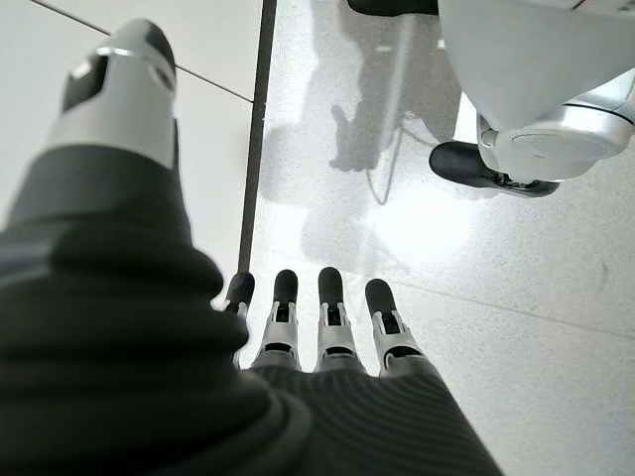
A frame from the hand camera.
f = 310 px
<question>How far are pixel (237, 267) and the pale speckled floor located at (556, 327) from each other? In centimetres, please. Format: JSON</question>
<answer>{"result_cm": 57.2}</answer>
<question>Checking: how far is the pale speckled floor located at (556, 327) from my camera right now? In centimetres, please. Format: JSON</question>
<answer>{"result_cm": 54.0}</answer>
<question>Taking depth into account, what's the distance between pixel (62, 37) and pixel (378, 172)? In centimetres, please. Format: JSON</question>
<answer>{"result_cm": 47.4}</answer>
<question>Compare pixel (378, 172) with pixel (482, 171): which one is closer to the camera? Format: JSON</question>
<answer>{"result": "pixel (482, 171)"}</answer>
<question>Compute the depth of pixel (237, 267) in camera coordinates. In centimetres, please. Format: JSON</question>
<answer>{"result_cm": 64.7}</answer>
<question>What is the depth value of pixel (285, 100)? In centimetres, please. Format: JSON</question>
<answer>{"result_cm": 61.3}</answer>
